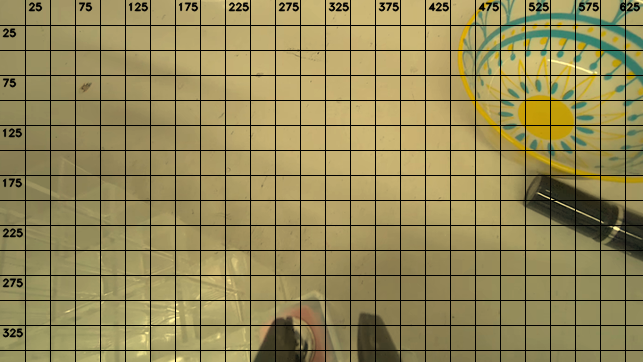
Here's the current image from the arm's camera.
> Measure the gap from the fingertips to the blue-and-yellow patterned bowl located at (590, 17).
About 22.1 cm
